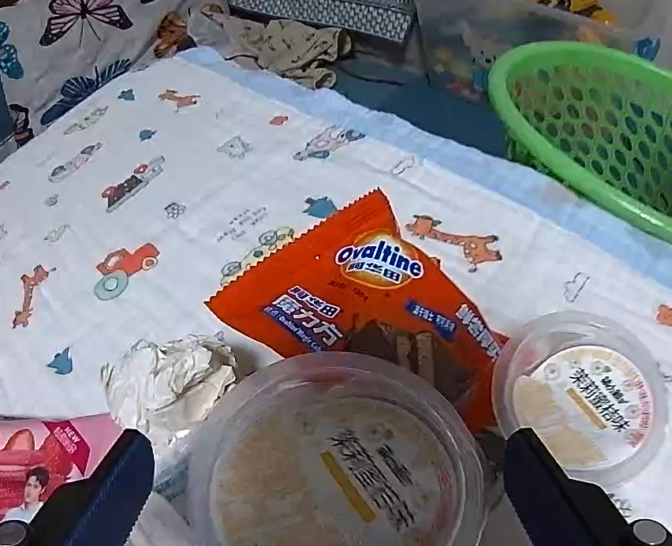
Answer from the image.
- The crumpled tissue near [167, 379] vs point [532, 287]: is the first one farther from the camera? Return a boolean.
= False
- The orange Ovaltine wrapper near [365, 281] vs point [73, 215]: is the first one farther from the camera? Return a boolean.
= False
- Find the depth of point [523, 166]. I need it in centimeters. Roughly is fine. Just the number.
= 28
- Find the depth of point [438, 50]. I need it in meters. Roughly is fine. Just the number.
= 0.84
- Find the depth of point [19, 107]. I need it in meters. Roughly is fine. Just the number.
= 0.87
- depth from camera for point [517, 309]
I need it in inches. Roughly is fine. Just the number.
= 9
